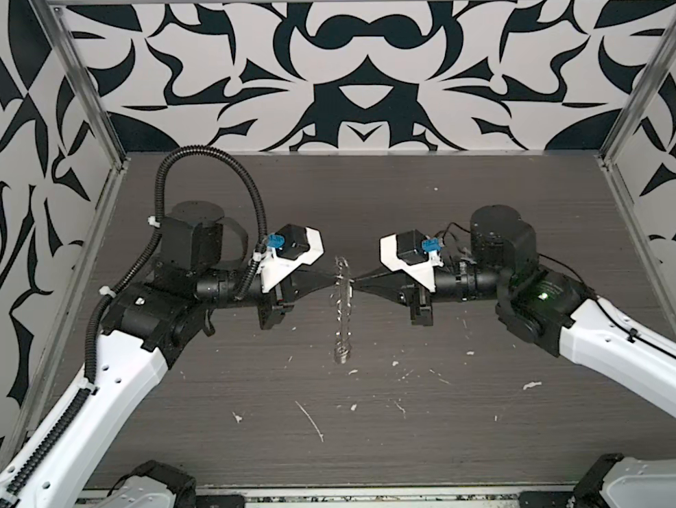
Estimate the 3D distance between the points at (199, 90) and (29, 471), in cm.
86.7
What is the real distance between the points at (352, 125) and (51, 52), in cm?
63.4
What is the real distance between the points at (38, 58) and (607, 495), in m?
1.160
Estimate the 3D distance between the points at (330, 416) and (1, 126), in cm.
72.6
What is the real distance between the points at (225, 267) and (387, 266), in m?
0.189
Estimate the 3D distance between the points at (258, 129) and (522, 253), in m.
0.795
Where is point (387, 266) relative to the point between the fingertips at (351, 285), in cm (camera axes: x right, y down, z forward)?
3.9, -3.5, -8.7
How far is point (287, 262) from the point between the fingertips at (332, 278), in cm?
12.1
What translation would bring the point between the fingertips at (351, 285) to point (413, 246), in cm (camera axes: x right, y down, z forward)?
6.4, -6.0, -11.3
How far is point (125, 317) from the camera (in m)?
0.516
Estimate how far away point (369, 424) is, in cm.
85.2
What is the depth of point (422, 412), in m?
0.863
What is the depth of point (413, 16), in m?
1.014
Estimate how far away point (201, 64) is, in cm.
108.6
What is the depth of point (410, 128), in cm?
121.8
